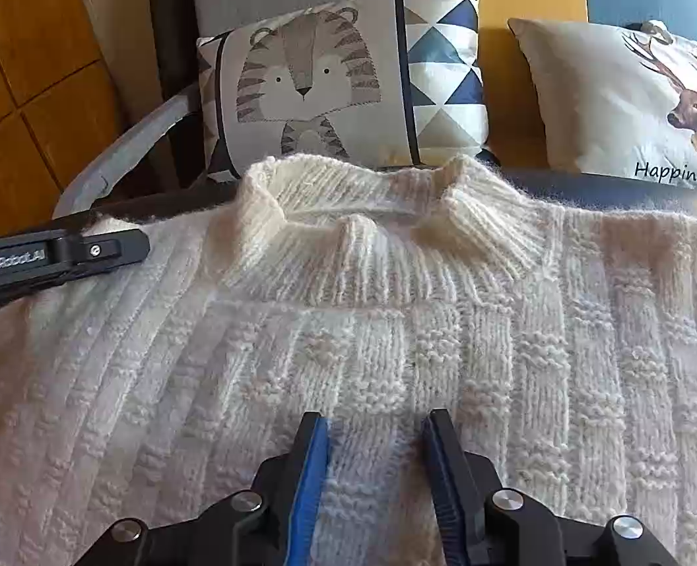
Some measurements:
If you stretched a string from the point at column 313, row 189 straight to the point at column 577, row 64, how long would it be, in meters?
0.507
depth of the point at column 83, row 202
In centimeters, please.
49.2
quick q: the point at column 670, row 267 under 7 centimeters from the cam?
nope
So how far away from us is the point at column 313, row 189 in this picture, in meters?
0.212
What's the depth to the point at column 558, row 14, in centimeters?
51.4
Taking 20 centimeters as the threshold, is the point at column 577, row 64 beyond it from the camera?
yep
